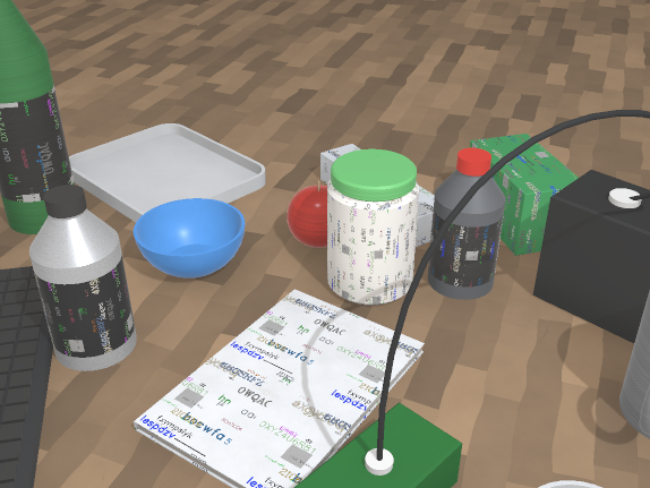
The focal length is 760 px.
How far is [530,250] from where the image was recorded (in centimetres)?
78.8

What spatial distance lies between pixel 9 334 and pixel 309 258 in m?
0.291

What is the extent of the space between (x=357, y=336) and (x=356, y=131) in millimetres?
445

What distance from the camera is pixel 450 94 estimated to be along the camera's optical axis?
1.155m

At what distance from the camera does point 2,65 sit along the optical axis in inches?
28.51

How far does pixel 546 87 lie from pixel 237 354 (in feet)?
2.481

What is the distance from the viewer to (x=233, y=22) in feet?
4.794

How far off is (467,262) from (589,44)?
0.822 metres

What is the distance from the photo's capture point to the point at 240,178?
0.924m

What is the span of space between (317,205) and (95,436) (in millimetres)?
307

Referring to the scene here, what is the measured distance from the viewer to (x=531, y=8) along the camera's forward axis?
5.052 ft

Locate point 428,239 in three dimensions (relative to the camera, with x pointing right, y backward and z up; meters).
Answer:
(0.110, -0.806, 0.005)

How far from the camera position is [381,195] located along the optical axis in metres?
0.651

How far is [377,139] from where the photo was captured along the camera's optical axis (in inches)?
40.22

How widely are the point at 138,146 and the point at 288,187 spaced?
22.5 cm

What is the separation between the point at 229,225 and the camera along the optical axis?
2.589 ft

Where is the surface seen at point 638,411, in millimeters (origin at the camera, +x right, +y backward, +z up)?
(239, -578, -128)

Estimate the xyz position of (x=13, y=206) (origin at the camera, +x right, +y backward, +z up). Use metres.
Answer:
(-0.329, -0.810, 0.039)
